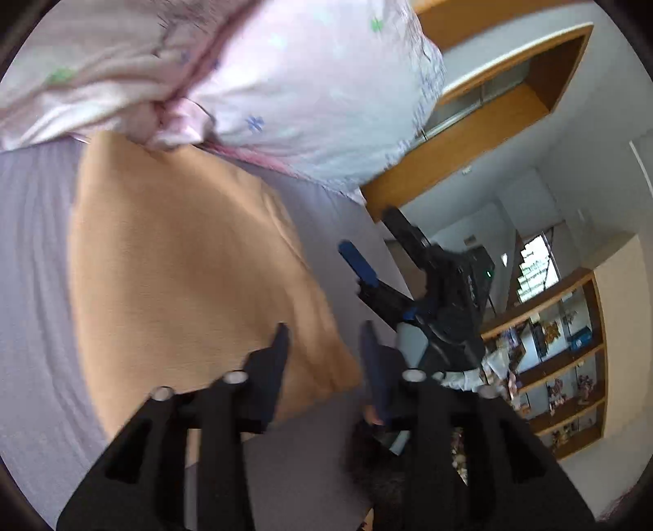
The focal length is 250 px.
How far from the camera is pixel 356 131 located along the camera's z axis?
363 millimetres

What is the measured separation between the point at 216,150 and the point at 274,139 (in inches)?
3.32

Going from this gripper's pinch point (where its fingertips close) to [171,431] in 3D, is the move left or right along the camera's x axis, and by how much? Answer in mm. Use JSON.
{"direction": "left", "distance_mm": 48}

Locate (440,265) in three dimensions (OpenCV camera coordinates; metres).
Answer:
(0.109, -0.001, 0.220)

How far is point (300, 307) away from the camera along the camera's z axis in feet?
0.844

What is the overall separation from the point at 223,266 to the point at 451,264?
0.661ft

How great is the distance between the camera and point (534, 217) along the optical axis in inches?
141.57

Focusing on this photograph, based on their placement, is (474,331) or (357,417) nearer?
(474,331)

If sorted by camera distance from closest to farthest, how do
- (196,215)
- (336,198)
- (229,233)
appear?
(196,215) < (229,233) < (336,198)

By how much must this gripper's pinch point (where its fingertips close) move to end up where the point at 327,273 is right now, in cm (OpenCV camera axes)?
(0.5, -2.5, 23.0)

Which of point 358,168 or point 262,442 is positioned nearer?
point 262,442

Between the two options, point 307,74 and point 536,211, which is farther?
point 536,211

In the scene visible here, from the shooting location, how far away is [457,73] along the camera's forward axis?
0.528 m

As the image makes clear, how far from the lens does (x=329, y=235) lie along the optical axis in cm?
42.1

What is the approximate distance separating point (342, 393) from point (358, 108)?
1.254ft

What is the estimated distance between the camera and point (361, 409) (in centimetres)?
26.7

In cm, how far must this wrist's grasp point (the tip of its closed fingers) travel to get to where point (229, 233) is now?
14.5

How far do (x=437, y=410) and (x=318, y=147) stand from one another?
0.397m

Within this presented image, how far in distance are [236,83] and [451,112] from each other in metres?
1.748

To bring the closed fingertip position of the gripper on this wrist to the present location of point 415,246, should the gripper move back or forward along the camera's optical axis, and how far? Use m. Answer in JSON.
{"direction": "forward", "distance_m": 0.097}

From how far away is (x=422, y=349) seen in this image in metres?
0.229

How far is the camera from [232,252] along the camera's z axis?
0.708 feet

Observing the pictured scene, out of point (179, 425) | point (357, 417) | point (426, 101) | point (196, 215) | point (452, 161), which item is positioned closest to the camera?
point (179, 425)

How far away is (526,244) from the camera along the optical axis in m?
3.831

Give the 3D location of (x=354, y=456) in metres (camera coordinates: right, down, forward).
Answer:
(0.032, 0.207, 0.216)

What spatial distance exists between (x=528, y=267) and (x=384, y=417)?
5680mm

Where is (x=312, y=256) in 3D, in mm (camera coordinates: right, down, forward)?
(-18, -14, 353)
